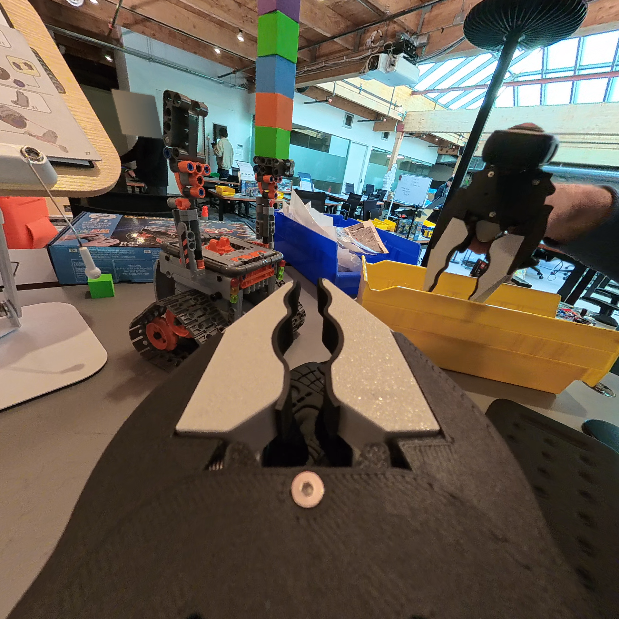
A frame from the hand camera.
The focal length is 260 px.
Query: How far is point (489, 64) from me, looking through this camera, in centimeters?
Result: Looks like 462.6 cm.
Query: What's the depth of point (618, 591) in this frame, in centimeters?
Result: It's about 14.1 cm away.
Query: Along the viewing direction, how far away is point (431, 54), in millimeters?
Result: 3664 mm from the camera.
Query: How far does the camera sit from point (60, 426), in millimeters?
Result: 196 mm from the camera.
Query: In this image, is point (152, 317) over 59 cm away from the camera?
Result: No
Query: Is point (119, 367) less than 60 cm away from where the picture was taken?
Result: Yes
